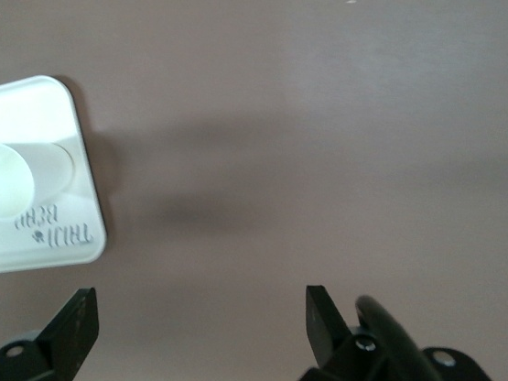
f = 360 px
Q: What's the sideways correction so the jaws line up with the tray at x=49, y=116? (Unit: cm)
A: Roughly 18.7 cm to the left for the tray.
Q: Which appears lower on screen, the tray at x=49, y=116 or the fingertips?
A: In the image, the fingertips appear lower than the tray at x=49, y=116.
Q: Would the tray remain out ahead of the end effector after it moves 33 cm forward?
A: Nope
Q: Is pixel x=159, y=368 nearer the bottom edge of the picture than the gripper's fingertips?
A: Yep.
